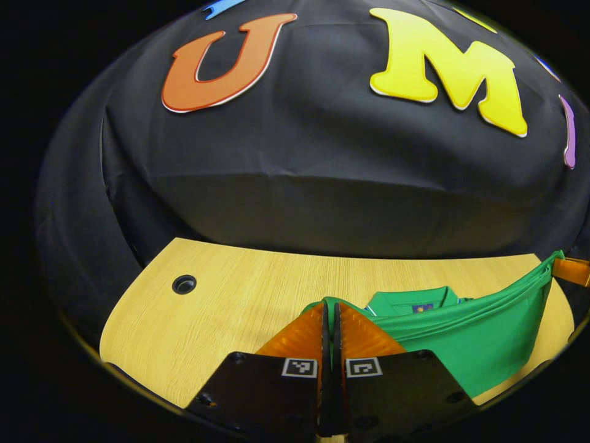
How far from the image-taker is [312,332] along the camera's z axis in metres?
0.10

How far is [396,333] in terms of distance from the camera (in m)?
0.19

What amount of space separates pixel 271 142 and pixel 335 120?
4.00 inches

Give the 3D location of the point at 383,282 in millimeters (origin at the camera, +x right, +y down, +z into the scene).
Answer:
(153, 123, 307)

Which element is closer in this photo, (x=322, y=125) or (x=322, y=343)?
(x=322, y=343)

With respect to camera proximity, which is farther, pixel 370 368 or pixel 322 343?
pixel 322 343

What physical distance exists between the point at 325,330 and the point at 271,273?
0.853 feet

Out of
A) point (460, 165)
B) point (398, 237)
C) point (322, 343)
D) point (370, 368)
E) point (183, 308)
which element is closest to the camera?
point (370, 368)

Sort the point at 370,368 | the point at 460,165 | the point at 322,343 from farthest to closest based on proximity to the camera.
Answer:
the point at 460,165
the point at 322,343
the point at 370,368

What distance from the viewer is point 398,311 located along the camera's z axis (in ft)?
0.78

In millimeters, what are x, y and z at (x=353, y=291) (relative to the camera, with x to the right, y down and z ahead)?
(93, 133, 298)

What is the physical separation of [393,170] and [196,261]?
42.4 cm

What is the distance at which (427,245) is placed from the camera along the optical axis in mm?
329

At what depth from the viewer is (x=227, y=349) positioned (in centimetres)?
21.4

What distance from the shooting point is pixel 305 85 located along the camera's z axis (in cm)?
22.9

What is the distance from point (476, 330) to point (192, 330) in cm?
44.2

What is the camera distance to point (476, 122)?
180 millimetres

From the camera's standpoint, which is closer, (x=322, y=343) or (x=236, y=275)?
(x=322, y=343)

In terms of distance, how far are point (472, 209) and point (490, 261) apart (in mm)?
178

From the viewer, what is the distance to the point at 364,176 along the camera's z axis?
28.1cm

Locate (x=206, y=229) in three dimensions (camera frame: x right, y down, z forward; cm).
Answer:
(-20.1, 1.8, 41.4)

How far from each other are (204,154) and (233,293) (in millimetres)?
278

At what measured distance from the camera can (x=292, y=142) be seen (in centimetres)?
27.5
